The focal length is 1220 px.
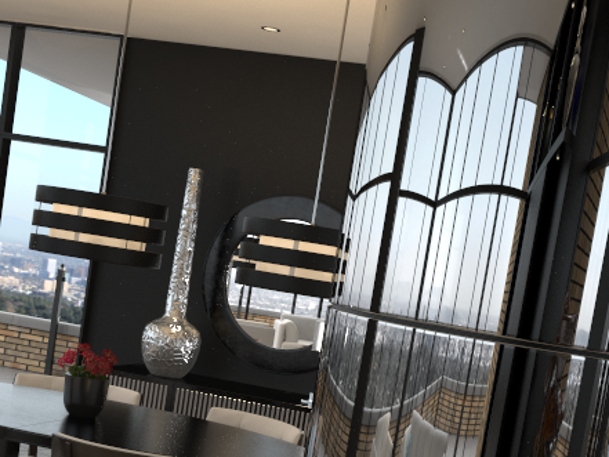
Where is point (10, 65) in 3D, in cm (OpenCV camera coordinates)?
(-184, -100, 785)

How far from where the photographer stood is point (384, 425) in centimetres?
128

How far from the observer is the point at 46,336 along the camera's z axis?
304 inches

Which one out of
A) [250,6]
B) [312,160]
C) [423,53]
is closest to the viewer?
[423,53]

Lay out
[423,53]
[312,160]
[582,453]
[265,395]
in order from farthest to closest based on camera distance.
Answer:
[312,160], [265,395], [423,53], [582,453]

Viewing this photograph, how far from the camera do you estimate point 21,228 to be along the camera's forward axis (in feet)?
25.7

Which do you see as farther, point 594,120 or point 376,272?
point 376,272

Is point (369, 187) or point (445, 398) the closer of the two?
point (445, 398)

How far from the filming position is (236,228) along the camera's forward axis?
24.3 feet

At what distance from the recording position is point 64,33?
7825 mm

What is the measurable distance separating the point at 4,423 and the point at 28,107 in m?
3.70

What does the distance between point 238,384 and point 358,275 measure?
5933mm

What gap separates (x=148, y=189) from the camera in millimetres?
7612

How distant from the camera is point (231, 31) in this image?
6965mm

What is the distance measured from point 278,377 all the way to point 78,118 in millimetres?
2061

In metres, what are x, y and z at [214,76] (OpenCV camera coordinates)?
(-0.54, -0.90, 7.54)

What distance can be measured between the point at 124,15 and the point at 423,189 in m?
5.96

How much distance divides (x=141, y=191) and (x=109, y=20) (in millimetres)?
1037

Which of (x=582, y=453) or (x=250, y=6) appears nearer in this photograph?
(x=582, y=453)

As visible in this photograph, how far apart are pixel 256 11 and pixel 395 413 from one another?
17.1ft

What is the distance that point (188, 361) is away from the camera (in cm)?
701

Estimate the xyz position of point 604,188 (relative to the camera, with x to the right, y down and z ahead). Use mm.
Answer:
(296, -39, 1220)

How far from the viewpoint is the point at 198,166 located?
297 inches
